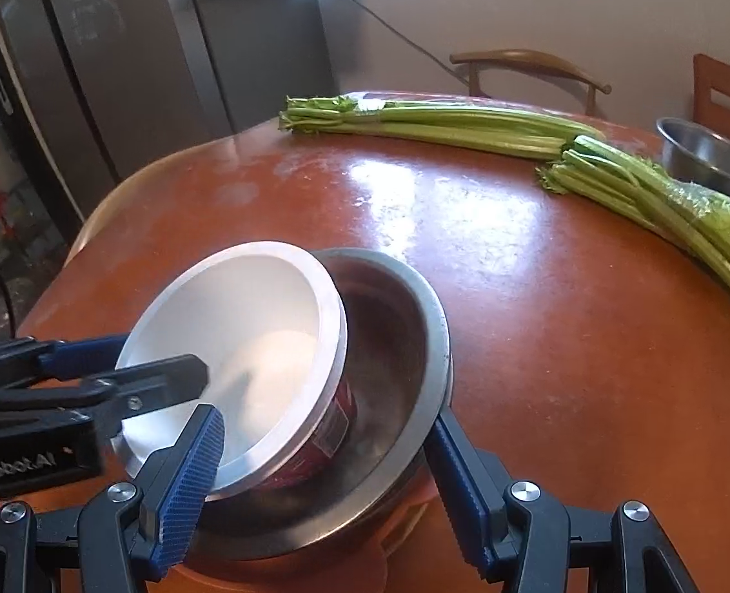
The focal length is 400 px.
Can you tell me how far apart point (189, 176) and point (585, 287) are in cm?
46.7

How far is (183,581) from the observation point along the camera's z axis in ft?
0.485

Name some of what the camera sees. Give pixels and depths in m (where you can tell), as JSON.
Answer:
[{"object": "tall fridge", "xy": [108, 29], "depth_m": 0.632}, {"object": "steel bowl", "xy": [398, 358]}]

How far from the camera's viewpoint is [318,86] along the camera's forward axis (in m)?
1.160

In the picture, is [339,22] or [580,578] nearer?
[580,578]

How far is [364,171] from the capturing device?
0.412 metres

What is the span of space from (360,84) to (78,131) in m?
0.966

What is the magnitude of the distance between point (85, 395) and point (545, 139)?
0.451 metres

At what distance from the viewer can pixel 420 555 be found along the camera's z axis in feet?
0.513

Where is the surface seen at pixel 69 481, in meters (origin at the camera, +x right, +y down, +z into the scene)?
(-0.080, 0.052, 0.078)

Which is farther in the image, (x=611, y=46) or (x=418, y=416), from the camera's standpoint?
(x=611, y=46)

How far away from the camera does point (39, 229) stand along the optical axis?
4.166 ft

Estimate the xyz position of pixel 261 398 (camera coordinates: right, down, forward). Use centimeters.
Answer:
(-4.0, 4.0, 14.8)

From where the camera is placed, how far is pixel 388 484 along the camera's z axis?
101 millimetres

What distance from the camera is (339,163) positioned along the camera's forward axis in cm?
43.4

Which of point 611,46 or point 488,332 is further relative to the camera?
point 611,46

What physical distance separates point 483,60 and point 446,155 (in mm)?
868

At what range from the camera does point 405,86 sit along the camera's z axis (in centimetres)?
120.5
